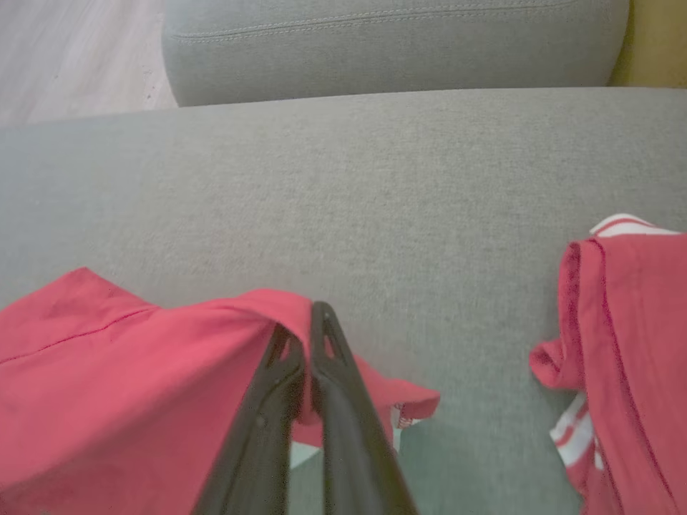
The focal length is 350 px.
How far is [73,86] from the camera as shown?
3.254 ft

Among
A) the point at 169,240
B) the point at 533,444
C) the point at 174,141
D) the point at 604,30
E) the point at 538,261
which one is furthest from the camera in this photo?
the point at 604,30

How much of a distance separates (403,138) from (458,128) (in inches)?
1.59

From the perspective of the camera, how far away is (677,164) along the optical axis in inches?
9.73

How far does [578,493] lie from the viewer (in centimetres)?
17.3

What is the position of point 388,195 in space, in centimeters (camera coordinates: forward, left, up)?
(25.4, -3.0, 4.2)

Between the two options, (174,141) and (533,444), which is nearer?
(533,444)

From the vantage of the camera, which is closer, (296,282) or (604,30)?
(296,282)

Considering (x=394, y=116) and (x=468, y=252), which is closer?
(x=468, y=252)

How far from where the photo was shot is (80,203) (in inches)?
11.58

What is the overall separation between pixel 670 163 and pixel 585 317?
15.2cm

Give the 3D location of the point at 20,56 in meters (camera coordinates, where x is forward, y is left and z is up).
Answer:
(1.119, 1.123, 0.713)

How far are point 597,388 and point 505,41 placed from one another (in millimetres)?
373

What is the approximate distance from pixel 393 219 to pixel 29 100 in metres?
1.35

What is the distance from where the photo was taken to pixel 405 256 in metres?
0.23

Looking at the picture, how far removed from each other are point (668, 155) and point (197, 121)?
366mm

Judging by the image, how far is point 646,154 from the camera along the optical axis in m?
0.25

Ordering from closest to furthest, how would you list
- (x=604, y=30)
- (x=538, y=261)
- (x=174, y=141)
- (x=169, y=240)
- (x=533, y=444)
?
(x=533, y=444), (x=538, y=261), (x=169, y=240), (x=174, y=141), (x=604, y=30)

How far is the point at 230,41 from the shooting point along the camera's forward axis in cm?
43.6

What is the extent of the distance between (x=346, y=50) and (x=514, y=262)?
328 mm

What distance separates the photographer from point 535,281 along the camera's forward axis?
0.22 m

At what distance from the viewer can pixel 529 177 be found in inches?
9.81

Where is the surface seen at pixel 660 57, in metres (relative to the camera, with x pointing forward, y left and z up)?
(0.393, -0.324, 0.205)
